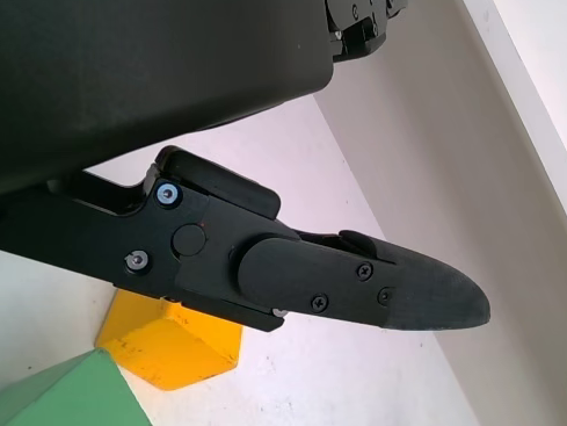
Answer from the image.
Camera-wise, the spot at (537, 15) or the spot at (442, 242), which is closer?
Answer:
The spot at (537, 15)
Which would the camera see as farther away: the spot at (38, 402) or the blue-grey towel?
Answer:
This image doesn't seem to have a blue-grey towel in it.
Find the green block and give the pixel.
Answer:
(52, 421)
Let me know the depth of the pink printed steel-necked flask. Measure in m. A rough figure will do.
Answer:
I can't tell, because I don't see any pink printed steel-necked flask.
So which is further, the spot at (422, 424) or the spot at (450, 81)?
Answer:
The spot at (450, 81)
